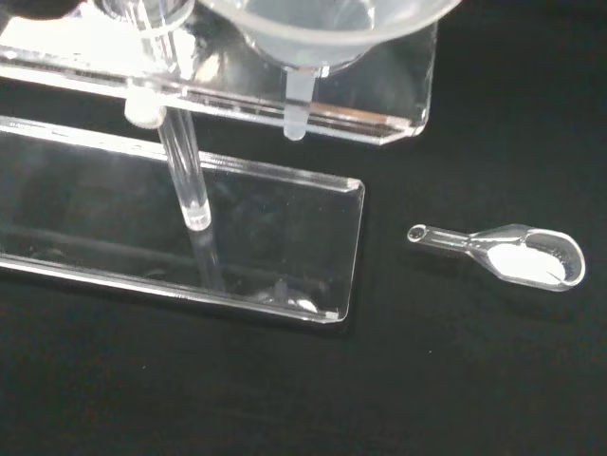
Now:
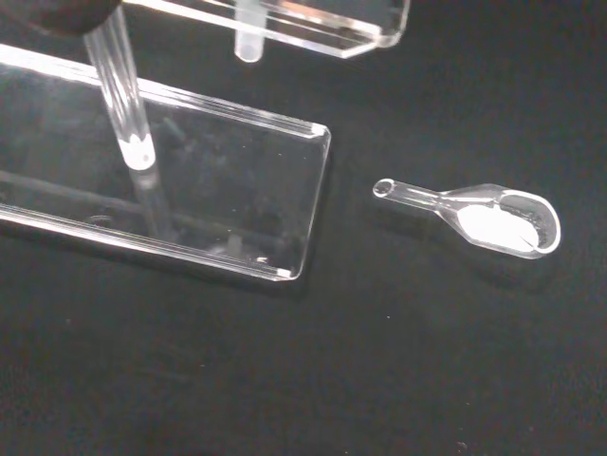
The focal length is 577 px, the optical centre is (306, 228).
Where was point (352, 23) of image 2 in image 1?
[385, 119]
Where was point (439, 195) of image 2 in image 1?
[469, 236]
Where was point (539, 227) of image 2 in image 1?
[564, 261]
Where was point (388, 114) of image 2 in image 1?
[415, 164]
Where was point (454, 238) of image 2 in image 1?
[486, 275]
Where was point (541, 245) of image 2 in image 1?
[567, 278]
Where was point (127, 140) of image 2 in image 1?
[188, 206]
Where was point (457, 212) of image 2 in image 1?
[487, 251]
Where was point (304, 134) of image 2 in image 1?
[341, 188]
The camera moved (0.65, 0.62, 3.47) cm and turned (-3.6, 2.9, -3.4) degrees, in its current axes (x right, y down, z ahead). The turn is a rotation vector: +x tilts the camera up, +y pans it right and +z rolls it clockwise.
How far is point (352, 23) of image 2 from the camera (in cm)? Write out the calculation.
Same point in image 1: (385, 119)
Lens distortion: small
Without the rotation = (385, 119) rotated by (3.6, -2.9, 3.4) degrees = (364, 86)
Disparity in y = 86 - 23 = 63 px
Pixels from centre = 86 - 228 = -142 px
Depth = (focal length * move down - pixels from centre * move ahead) / disparity = (577 * 0.62 - (-142) * 3.47) / 63 = (357.74 - (-492.74)) / 63 = 850.48 / 63 = 13.5 cm
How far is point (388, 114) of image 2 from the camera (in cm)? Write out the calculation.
Same point in image 1: (415, 164)
Lens distortion: small
Without the rotation = (415, 164) rotated by (3.6, -2.9, 3.4) degrees = (390, 133)
Disparity in y = 133 - 114 = 19 px
Pixels from centre = 133 - 228 = -95 px
Depth = (focal length * move down - pixels from centre * move ahead) / disparity = (577 * 0.62 - (-95) * 3.47) / 19 = (357.74 - (-329.65)) / 19 = 687.39 / 19 = 36.2 cm
